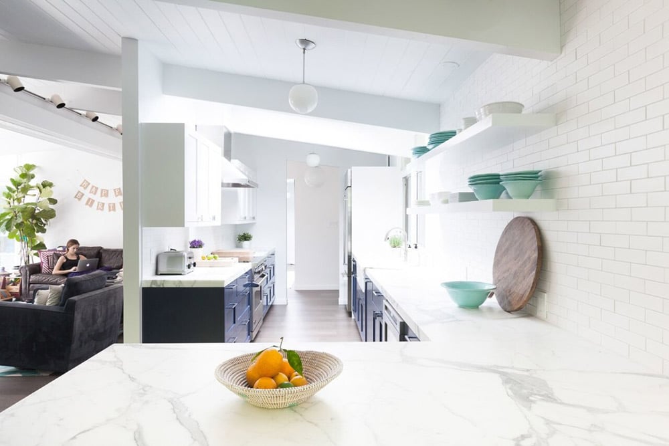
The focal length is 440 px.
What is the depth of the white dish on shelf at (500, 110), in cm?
216.0
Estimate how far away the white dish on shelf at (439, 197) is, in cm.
285.5
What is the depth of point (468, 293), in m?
2.467
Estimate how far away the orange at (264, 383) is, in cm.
118.6
